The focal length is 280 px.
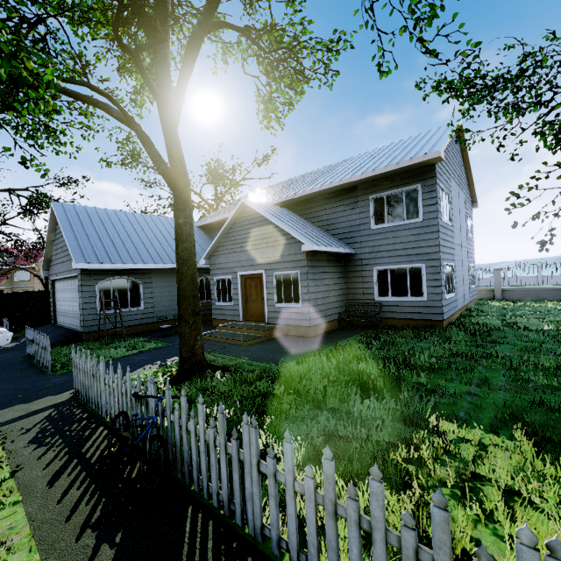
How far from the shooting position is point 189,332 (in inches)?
267

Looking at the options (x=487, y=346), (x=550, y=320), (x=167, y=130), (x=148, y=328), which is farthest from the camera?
(x=148, y=328)

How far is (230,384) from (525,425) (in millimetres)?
4929

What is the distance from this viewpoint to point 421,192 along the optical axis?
34.6 feet

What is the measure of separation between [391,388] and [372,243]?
7.96m

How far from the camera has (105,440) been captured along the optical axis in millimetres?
4422

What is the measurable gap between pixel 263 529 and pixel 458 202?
619 inches

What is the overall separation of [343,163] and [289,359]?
1300cm

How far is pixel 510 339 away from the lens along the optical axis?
26.3 feet

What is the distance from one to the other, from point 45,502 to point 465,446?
5099mm

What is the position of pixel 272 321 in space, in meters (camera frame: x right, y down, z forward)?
(-0.35, 1.69, 11.65)

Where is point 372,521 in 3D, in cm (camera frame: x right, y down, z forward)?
(61, 159, 185)

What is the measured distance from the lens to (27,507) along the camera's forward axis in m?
3.13

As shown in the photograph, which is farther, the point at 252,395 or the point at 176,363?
the point at 176,363

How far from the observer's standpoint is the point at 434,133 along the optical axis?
514 inches

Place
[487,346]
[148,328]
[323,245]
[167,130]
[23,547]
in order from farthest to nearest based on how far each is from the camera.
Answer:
[148,328], [323,245], [487,346], [167,130], [23,547]

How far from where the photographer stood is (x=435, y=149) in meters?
9.93

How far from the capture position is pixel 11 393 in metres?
6.75

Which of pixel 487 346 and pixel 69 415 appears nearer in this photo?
pixel 69 415

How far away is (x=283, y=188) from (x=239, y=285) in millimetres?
7437

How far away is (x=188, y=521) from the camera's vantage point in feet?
9.26

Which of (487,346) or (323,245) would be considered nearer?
(487,346)

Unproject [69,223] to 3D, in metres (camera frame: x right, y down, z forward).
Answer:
(-9.83, -2.64, 13.08)
